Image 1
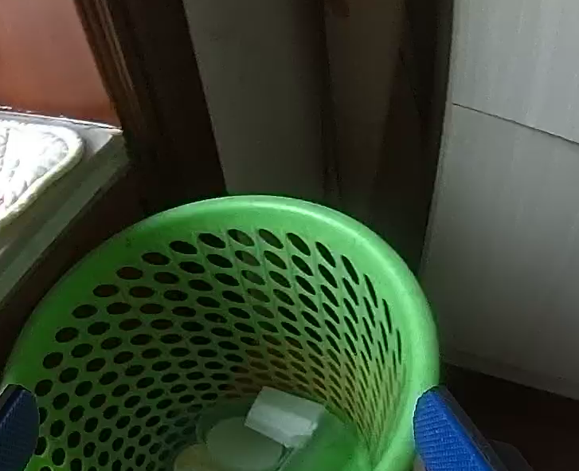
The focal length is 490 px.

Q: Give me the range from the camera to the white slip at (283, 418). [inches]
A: About 17 inches
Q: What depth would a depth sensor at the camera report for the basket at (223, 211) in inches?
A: About 14 inches
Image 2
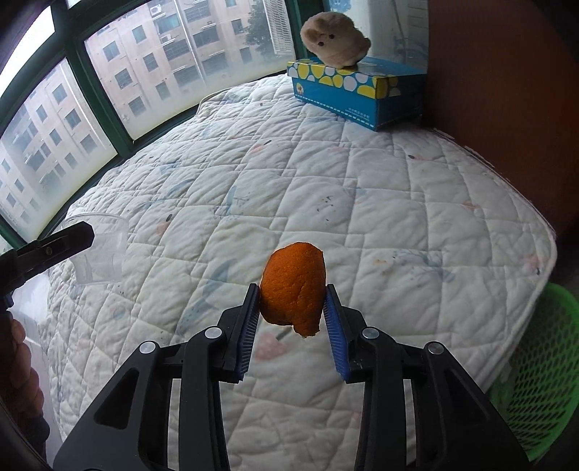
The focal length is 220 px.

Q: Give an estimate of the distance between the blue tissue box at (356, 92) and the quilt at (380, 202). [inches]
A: About 7 inches
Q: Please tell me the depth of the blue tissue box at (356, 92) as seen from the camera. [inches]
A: About 10 inches
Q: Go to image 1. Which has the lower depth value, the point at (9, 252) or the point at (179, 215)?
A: The point at (9, 252)
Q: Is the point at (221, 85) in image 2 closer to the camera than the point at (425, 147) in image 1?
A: Yes
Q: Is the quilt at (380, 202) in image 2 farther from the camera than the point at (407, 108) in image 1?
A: No
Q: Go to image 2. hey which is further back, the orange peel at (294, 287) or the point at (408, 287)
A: The point at (408, 287)
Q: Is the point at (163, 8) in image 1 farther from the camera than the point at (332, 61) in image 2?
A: Yes
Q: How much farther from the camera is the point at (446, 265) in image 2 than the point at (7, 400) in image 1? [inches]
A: 3 inches
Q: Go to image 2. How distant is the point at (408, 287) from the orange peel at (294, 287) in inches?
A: About 4 inches
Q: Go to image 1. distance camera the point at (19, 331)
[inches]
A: About 12 inches
